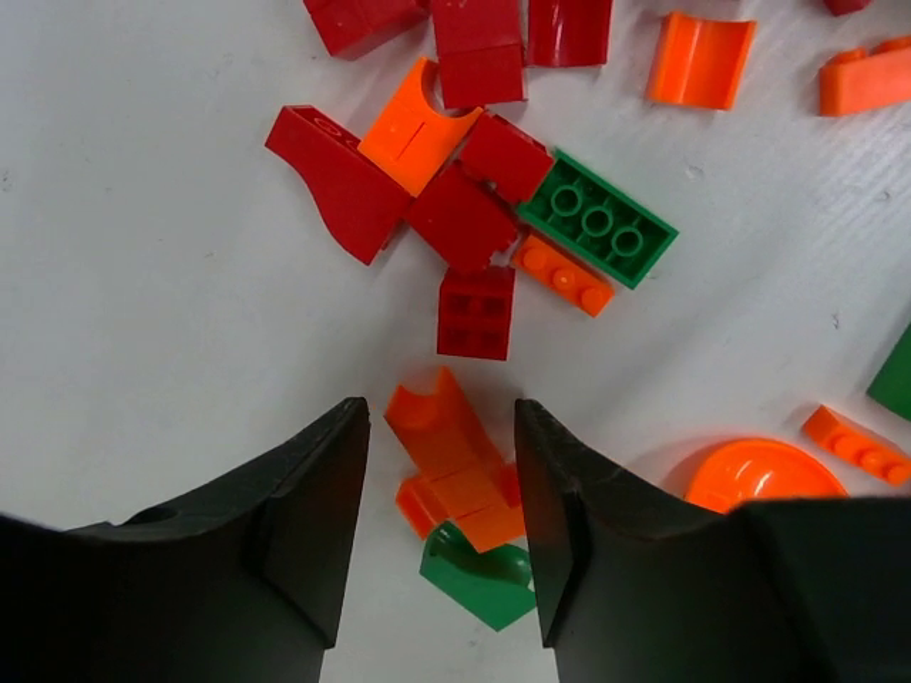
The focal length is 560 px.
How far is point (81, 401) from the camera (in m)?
0.167
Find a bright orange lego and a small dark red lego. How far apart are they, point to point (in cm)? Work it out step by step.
Bright orange lego: pixel (701, 57), depth ≈ 10.8 cm
Small dark red lego: pixel (476, 302), depth ≈ 12.0 cm
Gap across the image ≈ 6.4 cm
Depth gap = 12.0 - 10.8 = 1.2 cm
Distance = sqrt(gap across the image^2 + depth gap^2) = sqrt(6.4^2 + 1.2^2) = 6.5 cm
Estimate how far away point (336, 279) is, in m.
0.142
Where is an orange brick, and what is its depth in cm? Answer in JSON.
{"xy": [833, 433], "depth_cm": 13.3}
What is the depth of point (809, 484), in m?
0.140
